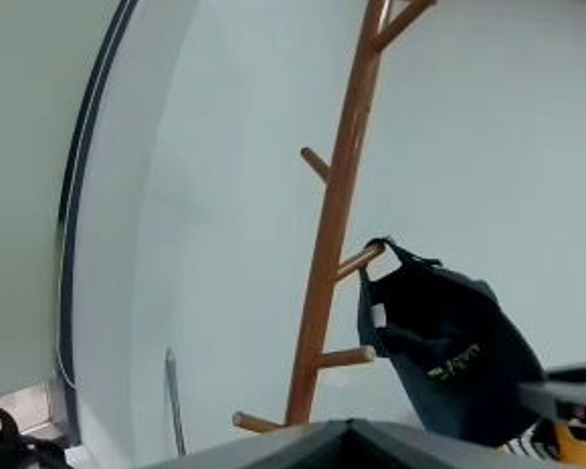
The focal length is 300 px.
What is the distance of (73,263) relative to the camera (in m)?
0.64

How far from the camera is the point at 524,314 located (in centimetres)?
107.9

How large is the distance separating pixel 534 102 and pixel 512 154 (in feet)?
0.99

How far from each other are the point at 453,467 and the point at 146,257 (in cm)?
59.2

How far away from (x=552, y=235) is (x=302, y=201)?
110.7 centimetres

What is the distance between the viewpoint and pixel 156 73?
0.56 m

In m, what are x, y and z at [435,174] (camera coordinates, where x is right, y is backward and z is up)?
(0.646, -1.309, 0.290)

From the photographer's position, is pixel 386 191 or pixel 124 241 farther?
pixel 386 191

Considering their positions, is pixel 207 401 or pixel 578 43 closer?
pixel 207 401

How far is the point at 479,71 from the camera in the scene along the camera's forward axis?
125.1cm

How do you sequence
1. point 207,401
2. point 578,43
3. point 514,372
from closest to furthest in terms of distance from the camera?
point 514,372, point 207,401, point 578,43

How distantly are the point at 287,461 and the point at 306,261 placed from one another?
3.804 feet

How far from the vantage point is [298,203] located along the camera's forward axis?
1.09 m

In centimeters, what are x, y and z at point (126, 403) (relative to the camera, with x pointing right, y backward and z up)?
(-35.6, -54.4, -33.4)

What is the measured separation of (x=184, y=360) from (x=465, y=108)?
1.52 m

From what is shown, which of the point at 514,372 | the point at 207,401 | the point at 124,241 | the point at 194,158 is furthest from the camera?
the point at 207,401

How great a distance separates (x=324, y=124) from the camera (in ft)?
3.93

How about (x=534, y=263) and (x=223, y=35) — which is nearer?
(x=223, y=35)

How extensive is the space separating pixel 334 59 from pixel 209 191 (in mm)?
871

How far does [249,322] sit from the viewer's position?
3.010ft

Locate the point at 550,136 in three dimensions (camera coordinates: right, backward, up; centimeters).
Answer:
(115.2, -109.3, 49.6)

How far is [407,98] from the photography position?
138.9 cm

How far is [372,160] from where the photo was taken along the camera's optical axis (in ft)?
4.71
